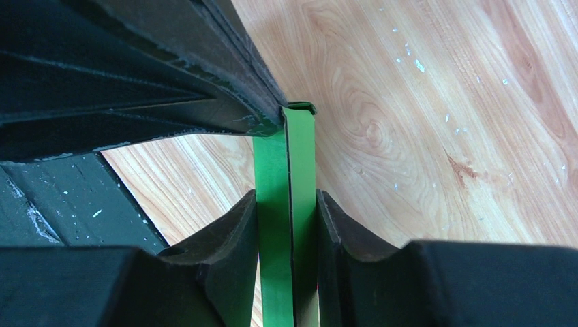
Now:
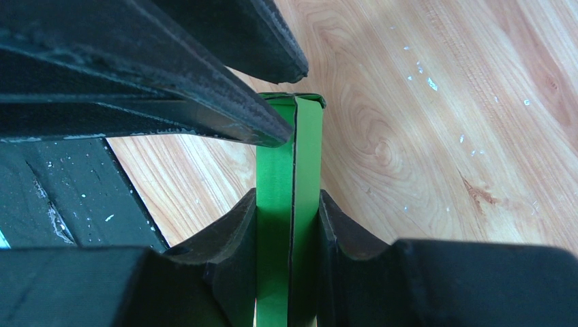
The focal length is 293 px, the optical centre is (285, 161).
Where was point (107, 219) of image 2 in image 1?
[94, 215]
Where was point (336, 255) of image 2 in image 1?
on the gripper
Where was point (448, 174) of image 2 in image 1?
[435, 152]
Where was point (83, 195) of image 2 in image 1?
[65, 192]
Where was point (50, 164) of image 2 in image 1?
hidden
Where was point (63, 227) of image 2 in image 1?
[45, 226]
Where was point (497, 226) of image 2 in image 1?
[478, 198]
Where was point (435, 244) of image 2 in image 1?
on the gripper
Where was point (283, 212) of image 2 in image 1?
moved
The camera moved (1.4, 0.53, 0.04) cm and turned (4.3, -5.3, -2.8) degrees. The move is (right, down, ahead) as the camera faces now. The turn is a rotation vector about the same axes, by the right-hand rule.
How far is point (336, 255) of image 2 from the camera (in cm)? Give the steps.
In image 1: it moves with the camera, so can't triangulate
Depth ≈ 7.1 cm
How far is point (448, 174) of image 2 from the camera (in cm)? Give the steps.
In image 1: (435, 152)
Lens distortion: small
Corrected for the turn = (435, 152) rotated by (-4.3, 5.3, 2.8) degrees = (471, 183)
Shift in x = 471 - 448 = 23 px
Pixels from centre = 471 - 285 = 186 px
Depth = (focal length × move right - pixels from centre × move ahead) / shift = (293 × 1.4 - 186 × 0.04) / 23 = (410.2 - 7.44) / 23 = 402.76 / 23 = 17.5 cm
